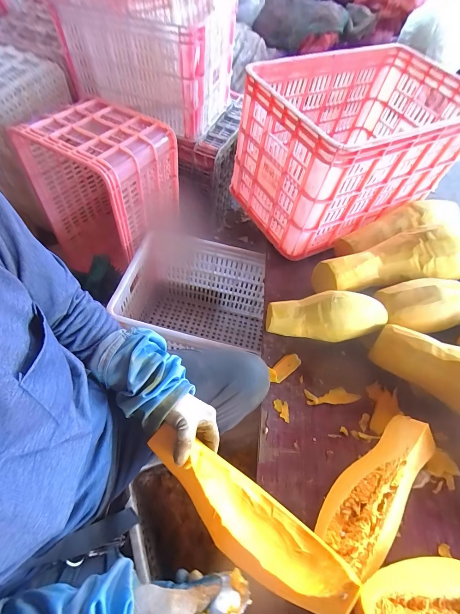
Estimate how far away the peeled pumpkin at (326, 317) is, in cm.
63.0
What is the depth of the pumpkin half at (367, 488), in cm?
48.7
